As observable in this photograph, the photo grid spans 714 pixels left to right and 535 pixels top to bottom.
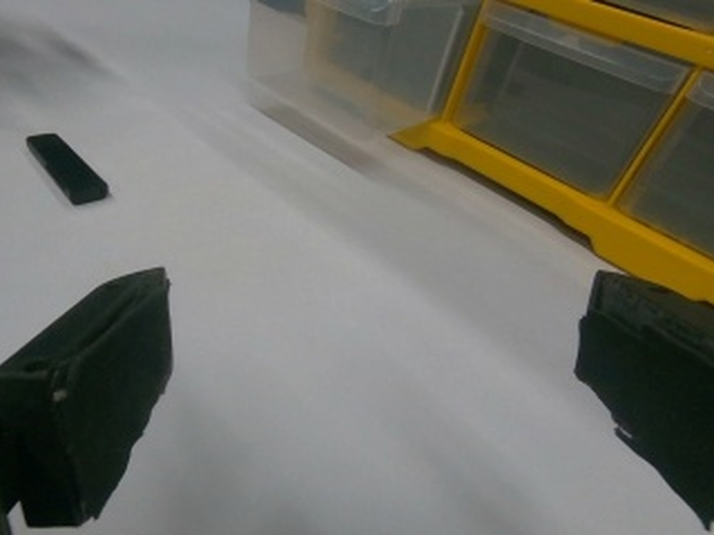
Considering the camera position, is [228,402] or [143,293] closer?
[143,293]

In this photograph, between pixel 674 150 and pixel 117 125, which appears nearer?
pixel 674 150

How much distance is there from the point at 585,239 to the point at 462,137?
10.3 centimetres

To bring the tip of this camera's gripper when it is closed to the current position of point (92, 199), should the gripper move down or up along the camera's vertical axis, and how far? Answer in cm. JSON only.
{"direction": "up", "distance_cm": 3.9}

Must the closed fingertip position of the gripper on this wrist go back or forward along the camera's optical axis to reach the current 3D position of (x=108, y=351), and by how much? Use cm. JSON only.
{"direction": "back", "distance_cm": 4.5}

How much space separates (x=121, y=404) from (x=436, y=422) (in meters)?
0.13

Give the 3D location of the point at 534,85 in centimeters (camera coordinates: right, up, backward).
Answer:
(10.7, 11.0, -30.0)

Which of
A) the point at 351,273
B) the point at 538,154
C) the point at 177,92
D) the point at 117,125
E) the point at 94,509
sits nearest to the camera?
the point at 94,509

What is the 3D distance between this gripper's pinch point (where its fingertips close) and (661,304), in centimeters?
5.7

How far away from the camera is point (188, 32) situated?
45.6cm

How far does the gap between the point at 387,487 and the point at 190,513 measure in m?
0.06

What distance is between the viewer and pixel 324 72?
29.5cm

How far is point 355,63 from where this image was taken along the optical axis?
0.28m

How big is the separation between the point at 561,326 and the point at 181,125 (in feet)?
0.83

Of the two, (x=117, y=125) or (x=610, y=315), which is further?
(x=117, y=125)

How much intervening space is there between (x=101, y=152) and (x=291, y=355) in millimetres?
171

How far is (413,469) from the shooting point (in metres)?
0.16

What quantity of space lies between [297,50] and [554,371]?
0.770ft

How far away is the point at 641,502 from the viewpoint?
0.17m

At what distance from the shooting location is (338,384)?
0.584ft

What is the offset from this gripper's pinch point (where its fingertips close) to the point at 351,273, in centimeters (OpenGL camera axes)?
(-0.4, 0.4, -11.8)

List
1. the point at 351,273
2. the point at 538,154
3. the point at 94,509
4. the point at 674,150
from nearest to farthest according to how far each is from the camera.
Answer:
1. the point at 94,509
2. the point at 351,273
3. the point at 674,150
4. the point at 538,154

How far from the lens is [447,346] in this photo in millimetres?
207

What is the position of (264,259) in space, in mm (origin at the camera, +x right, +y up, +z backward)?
(-43, 4, -223)

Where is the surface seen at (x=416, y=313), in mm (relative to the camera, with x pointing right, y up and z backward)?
(26, -20, -219)

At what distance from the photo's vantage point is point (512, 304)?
0.789ft

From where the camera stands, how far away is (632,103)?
0.884 feet
